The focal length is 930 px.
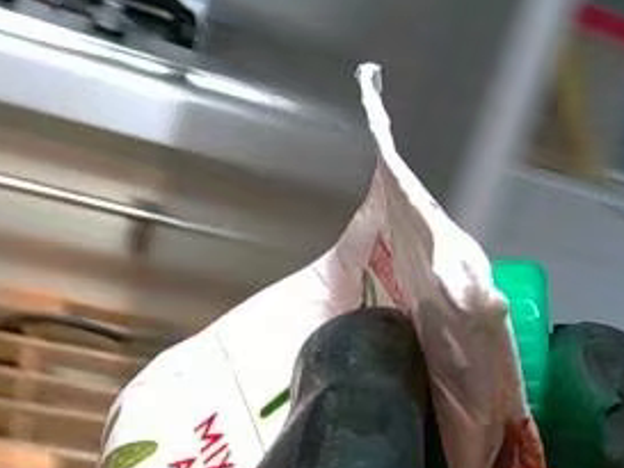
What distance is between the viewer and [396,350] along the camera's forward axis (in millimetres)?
79

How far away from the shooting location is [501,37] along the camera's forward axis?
0.818ft

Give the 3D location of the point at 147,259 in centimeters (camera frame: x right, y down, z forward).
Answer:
(-12.0, 1.9, 70.6)

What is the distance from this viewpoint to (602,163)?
390mm

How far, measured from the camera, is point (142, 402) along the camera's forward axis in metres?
0.150

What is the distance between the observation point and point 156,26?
83.2cm

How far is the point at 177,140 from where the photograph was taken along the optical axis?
67.4cm

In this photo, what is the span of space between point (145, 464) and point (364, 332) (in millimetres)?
72

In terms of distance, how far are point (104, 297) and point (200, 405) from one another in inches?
22.79

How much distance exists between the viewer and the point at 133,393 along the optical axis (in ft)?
0.499

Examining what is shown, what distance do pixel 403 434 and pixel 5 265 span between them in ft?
2.170

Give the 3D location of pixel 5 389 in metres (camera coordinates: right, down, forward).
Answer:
(-0.176, 0.091, 0.559)

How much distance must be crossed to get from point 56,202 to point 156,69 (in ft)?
0.389

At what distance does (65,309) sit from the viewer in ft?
2.234

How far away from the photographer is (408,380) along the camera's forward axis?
0.076m

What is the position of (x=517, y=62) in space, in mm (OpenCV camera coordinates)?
(56, -46, 247)
